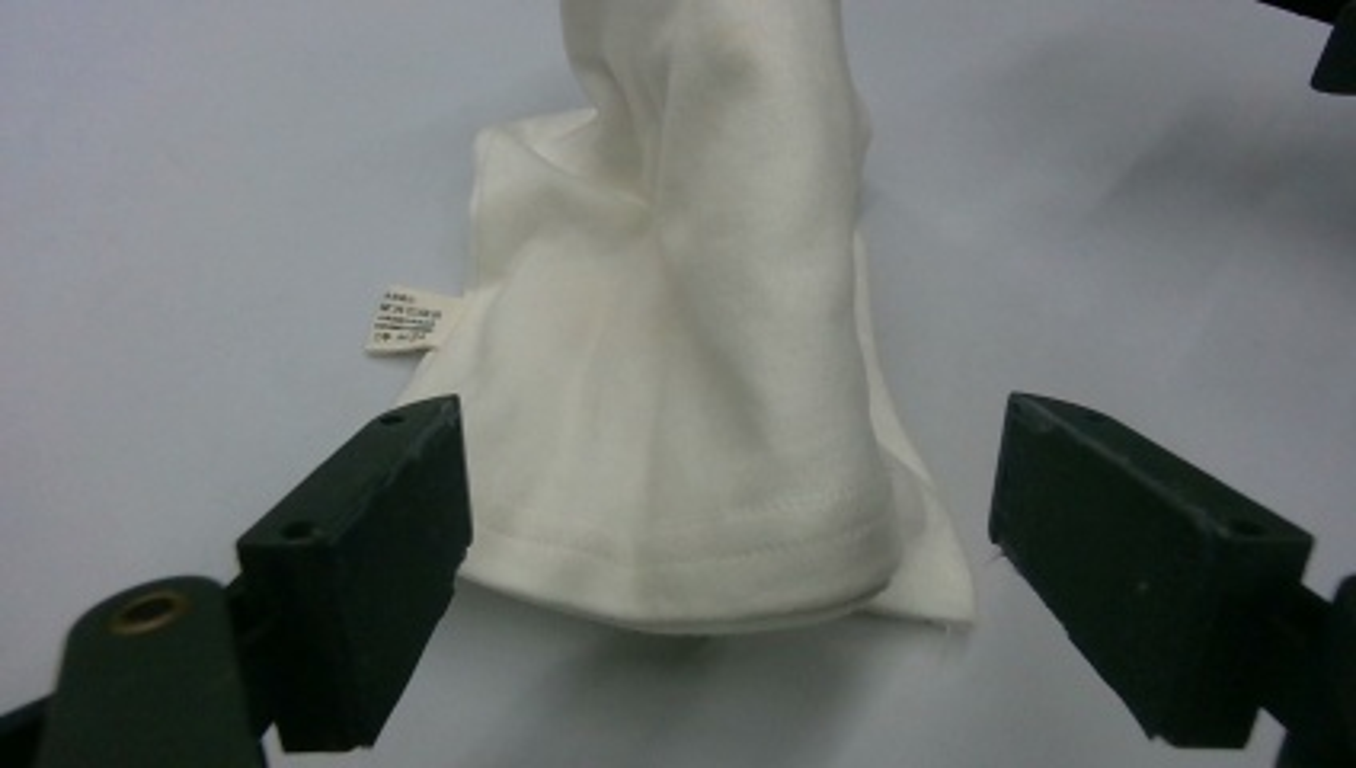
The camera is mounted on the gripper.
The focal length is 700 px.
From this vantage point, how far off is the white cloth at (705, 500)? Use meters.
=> 0.123 meters
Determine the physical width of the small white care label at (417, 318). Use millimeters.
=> 20 millimeters
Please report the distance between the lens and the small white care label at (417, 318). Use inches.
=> 7.5 inches
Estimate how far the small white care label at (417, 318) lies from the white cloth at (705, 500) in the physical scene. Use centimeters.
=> 11.0 centimeters
